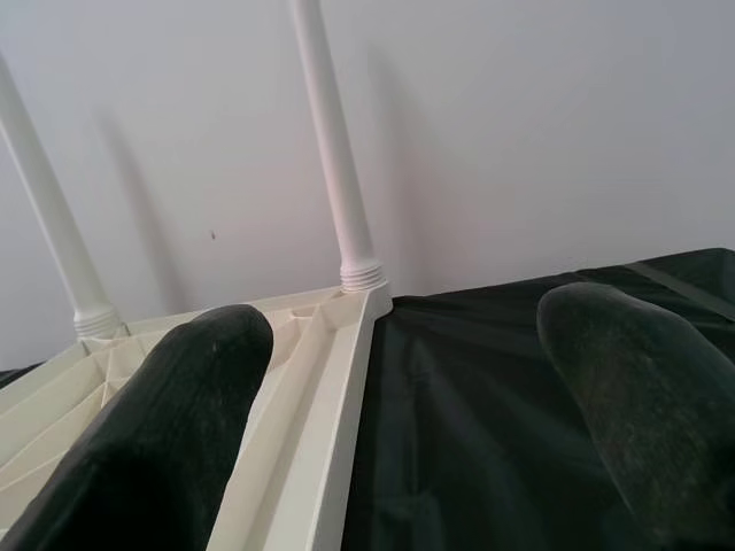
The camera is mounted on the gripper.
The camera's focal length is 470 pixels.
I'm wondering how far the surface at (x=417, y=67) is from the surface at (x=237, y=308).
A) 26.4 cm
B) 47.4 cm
B
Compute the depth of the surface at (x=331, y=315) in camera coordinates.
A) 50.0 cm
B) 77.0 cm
A
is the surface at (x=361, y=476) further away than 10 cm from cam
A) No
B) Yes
B
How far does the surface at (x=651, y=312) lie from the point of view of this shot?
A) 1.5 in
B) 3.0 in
B
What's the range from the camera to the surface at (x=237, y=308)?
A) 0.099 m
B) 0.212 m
A
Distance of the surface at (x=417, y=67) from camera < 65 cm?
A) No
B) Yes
B
